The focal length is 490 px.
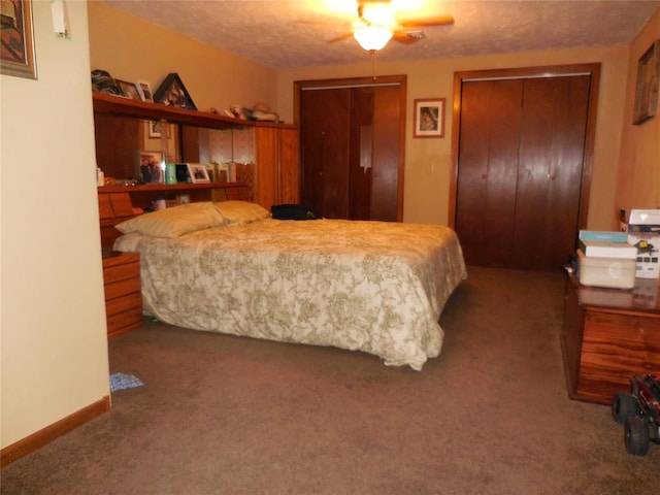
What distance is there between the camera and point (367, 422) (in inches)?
85.5

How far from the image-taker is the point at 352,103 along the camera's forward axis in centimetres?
594

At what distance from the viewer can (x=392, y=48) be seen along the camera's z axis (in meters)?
5.11

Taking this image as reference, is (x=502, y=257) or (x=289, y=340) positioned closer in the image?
(x=289, y=340)

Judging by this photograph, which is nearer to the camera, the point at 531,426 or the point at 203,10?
the point at 531,426

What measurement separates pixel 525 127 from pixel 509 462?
4.31 metres

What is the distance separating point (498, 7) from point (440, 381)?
9.56 feet

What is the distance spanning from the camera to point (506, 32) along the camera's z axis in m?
4.45

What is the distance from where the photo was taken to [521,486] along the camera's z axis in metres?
1.74

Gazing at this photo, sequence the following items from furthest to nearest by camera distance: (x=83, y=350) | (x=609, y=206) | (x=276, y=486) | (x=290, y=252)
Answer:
1. (x=609, y=206)
2. (x=290, y=252)
3. (x=83, y=350)
4. (x=276, y=486)

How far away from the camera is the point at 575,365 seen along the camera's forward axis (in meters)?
2.36

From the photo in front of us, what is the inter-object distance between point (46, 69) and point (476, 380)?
245 cm

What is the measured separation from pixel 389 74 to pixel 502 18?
185 cm

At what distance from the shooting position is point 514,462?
1880 millimetres

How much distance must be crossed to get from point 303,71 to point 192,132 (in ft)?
6.63

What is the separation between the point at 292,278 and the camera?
119 inches

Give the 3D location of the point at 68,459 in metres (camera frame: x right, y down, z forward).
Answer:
(-1.01, 0.82, 1.88)

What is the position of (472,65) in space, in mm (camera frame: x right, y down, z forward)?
(1579, -2012, 5391)

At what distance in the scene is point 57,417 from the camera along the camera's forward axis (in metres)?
2.02

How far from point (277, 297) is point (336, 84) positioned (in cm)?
371

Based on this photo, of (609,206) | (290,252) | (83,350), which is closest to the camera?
(83,350)

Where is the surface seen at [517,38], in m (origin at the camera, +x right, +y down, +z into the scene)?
(1.78, -1.99, 4.65)

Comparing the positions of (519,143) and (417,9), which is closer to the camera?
(417,9)
